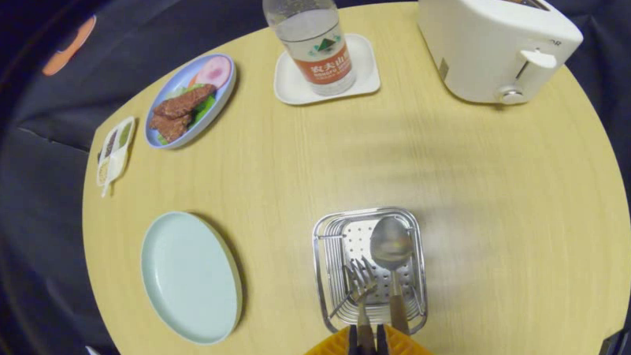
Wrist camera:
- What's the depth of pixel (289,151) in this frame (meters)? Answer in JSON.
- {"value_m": 0.312}
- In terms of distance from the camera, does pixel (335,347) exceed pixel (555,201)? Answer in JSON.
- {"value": false}
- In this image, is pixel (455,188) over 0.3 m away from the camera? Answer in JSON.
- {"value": false}
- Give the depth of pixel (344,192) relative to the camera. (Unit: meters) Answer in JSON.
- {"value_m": 0.275}
